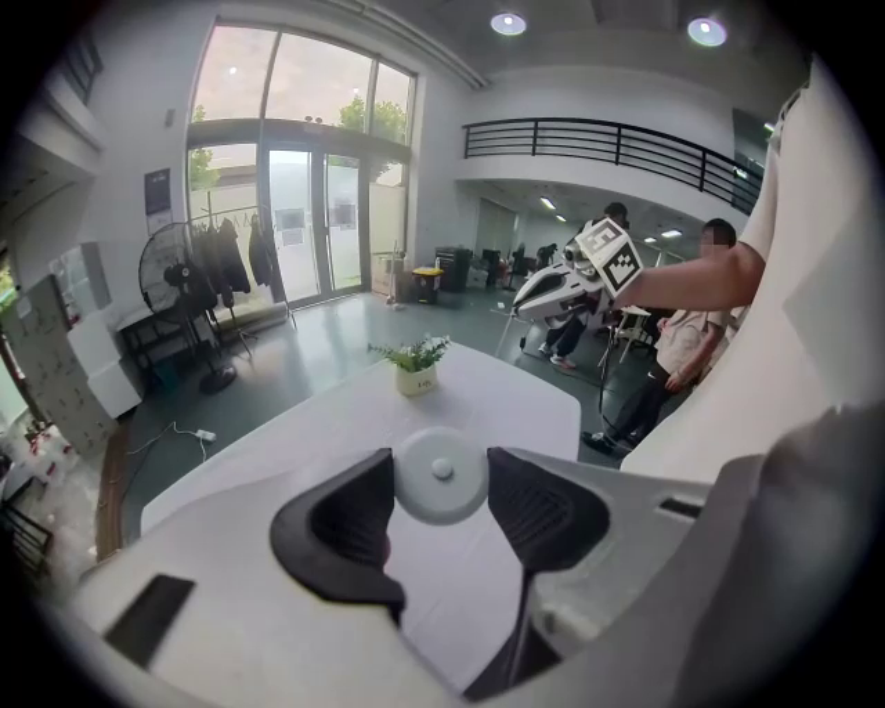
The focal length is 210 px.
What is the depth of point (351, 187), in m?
2.83
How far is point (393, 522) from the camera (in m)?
0.31
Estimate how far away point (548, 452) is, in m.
0.46
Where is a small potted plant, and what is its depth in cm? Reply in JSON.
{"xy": [416, 362], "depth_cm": 59.0}
